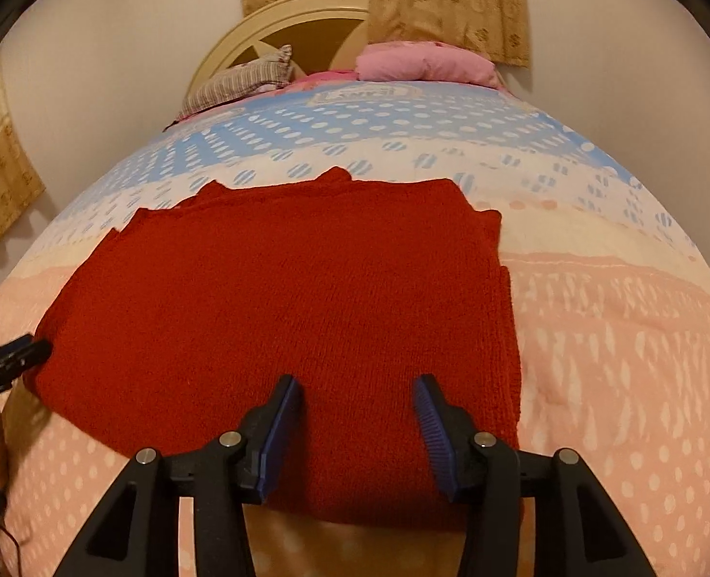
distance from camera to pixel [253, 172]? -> 333 mm.
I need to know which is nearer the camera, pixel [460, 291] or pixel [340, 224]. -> Pixel [460, 291].
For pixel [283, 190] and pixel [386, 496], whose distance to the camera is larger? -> Pixel [283, 190].
